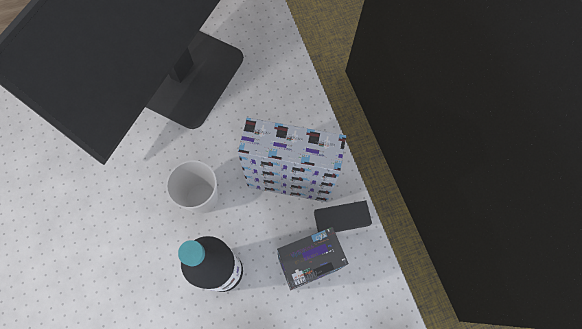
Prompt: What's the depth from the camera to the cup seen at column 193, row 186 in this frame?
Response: 0.837 metres

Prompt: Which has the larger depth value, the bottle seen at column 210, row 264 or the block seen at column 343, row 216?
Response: The block

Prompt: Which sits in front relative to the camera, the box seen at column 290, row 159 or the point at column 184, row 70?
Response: The box seen at column 290, row 159

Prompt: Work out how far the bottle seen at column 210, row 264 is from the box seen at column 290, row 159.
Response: 0.199 metres

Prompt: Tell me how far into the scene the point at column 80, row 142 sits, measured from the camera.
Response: 0.664 metres

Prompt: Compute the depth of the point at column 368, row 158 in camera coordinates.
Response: 1.625 metres

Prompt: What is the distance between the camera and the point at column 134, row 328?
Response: 0.756 metres

